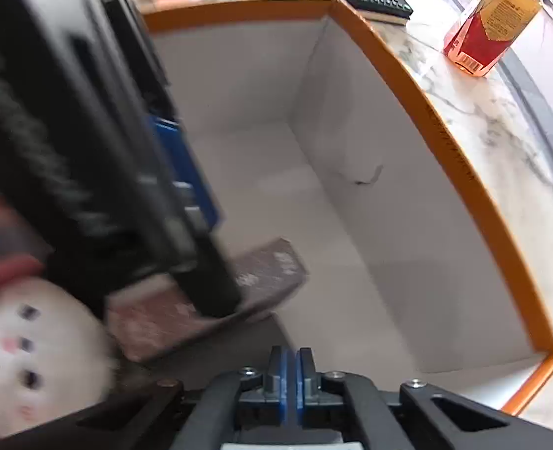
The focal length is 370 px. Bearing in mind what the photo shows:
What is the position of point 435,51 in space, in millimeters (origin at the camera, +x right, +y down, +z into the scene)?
(217, -251, 449)

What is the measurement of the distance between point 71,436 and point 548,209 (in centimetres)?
50.1

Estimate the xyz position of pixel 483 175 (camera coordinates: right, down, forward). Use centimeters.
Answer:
(22.8, -6.1, 36.5)

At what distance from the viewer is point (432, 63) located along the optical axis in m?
0.43

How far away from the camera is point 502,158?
389 mm

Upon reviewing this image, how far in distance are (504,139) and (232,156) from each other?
13.89 inches

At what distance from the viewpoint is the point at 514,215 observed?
0.35m

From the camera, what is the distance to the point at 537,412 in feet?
0.85

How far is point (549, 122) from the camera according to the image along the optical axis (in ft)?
4.08

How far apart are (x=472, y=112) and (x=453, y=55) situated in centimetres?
9.6

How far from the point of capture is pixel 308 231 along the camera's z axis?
271 mm

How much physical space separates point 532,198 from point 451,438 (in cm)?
43.0

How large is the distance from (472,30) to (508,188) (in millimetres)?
208

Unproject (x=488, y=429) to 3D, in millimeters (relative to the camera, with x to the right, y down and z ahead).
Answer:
(42, 40, 56)

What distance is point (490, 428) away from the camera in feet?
0.20

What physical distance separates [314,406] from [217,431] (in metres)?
0.03

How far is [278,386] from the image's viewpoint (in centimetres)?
9.2

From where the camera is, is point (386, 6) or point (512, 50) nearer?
point (386, 6)

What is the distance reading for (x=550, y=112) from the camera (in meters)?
1.28
